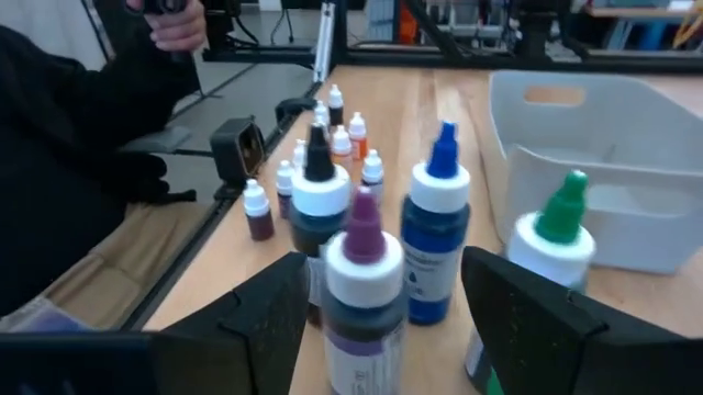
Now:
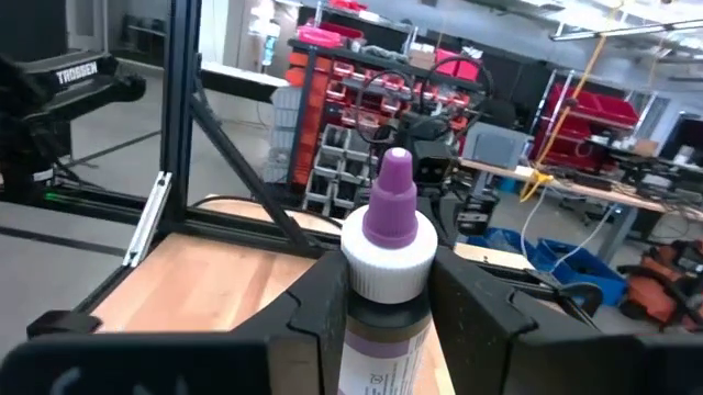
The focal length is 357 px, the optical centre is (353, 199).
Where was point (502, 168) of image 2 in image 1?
[649, 8]
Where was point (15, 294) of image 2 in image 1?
[201, 190]
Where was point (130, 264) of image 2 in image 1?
[319, 80]
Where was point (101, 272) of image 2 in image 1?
hidden
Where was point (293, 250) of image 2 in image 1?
[448, 62]
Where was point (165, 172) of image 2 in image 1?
[328, 4]
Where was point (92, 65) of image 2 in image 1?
out of view
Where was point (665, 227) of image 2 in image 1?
out of view
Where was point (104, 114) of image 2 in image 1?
hidden
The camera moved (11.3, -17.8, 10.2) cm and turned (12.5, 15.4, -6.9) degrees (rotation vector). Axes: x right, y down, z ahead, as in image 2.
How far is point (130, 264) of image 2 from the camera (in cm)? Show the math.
In image 1: (319, 80)
Lens distortion: small
With the camera's turn undone = (319, 80) rotated by (-12.5, -15.4, 6.9) degrees = (232, 149)
Shift in y = 149 - 264 = -115 px
Pixels from centre = 149 - 199 = -50 px
Depth = (focal length × move down - pixels from centre × move ahead) / shift = (357 × (-17.8) - (-50) × 10.2) / (-115) = (-6354.6 - (-510)) / (-115) = -5844.6 / (-115) = 50.8 cm
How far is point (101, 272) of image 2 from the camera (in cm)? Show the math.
In image 1: hidden, so can't triangulate
Depth by eye ≈ 161.4 cm
